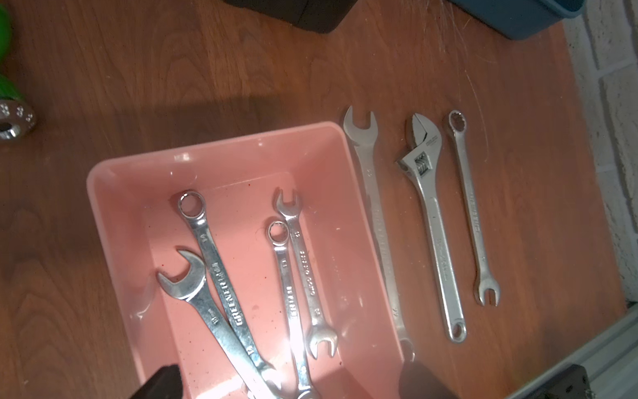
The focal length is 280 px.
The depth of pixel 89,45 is 20.9 cm.
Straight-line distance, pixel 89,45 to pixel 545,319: 59.4 cm.
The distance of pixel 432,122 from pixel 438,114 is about 3.0 cm.
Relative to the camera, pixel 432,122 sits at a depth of 34.3 cm.
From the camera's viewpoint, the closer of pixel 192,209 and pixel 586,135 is pixel 192,209.
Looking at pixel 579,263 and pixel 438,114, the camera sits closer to pixel 438,114.
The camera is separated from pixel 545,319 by 40.4 cm.
